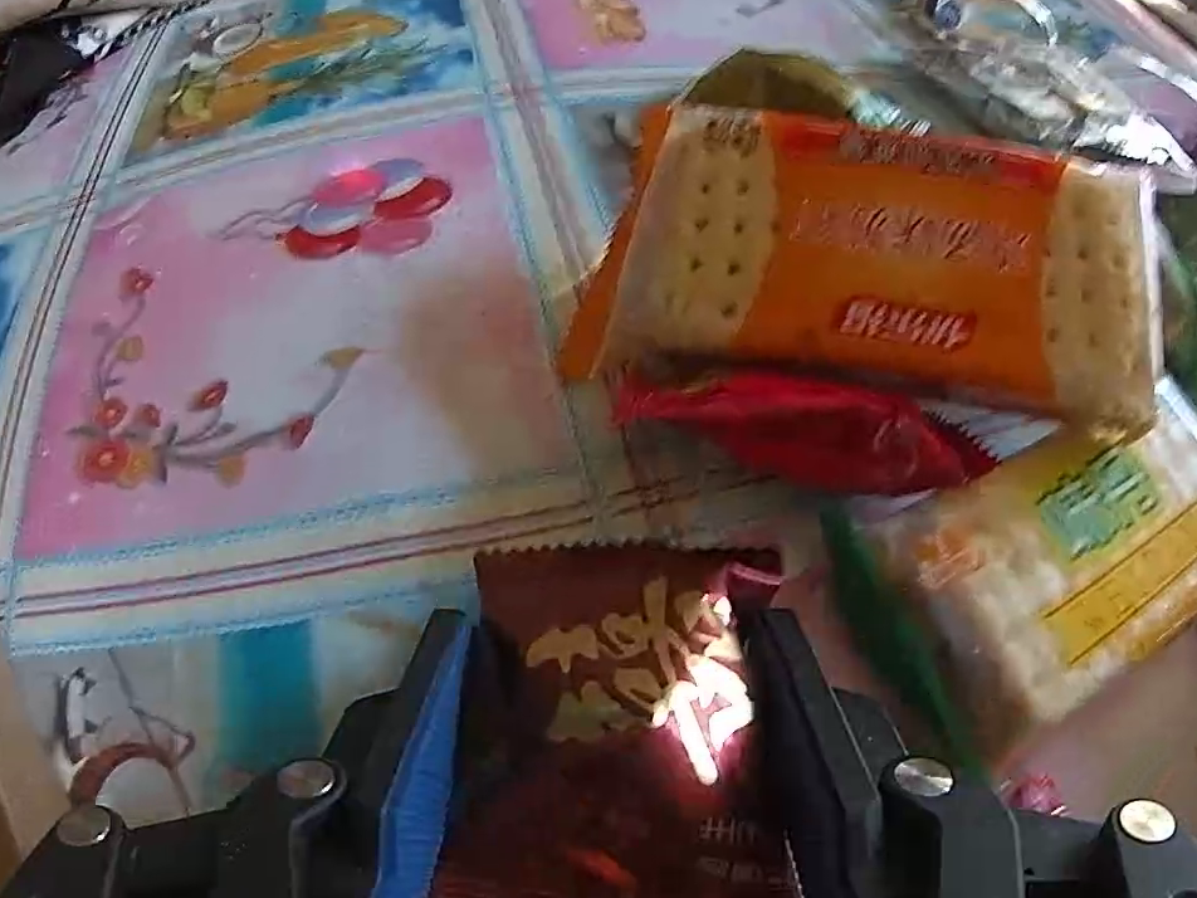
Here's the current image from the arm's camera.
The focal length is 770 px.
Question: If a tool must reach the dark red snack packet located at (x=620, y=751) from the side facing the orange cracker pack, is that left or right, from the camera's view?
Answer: right

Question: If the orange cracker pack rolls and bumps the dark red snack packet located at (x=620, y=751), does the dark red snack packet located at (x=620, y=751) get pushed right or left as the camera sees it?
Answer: left

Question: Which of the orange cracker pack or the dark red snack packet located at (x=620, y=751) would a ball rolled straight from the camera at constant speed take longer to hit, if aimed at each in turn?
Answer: the orange cracker pack

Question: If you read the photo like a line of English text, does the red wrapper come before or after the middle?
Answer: after

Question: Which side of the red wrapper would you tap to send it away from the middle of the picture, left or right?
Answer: left

